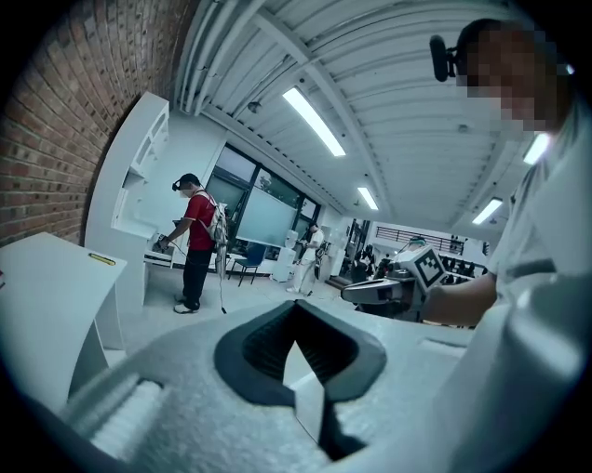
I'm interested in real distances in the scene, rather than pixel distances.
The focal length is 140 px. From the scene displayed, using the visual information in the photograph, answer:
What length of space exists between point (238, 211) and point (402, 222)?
4.56m

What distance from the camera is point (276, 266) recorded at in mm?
3522

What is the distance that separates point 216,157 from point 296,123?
149.2 centimetres

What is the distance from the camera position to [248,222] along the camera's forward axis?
314.2 cm

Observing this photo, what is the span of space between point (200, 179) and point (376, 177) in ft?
10.27

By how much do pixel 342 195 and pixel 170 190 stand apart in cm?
417.4

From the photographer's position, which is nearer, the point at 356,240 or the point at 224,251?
the point at 224,251

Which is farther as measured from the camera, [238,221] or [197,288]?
[238,221]

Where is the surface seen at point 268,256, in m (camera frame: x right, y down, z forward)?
(-0.740, 0.554, 3.720)

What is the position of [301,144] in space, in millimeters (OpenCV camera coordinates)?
(98, -1763, 2398)

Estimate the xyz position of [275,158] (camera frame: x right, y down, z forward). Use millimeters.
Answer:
(-456, -1707, 2810)

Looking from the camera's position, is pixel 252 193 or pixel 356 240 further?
pixel 356 240

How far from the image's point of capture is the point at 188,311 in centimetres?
119.9

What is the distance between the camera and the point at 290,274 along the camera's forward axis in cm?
382.5

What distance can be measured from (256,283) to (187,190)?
2206 millimetres

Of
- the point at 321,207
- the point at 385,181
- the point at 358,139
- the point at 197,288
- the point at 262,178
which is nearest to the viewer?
the point at 197,288

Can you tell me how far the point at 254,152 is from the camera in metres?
2.63

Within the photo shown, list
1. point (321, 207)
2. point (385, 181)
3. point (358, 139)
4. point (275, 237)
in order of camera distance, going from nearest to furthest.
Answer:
point (358, 139) → point (385, 181) → point (275, 237) → point (321, 207)

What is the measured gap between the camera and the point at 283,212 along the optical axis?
150.21 inches

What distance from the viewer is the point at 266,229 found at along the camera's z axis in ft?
11.56

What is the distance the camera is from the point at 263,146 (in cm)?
256.2

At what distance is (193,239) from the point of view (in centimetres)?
120.3

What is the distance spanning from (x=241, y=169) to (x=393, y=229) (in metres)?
5.03
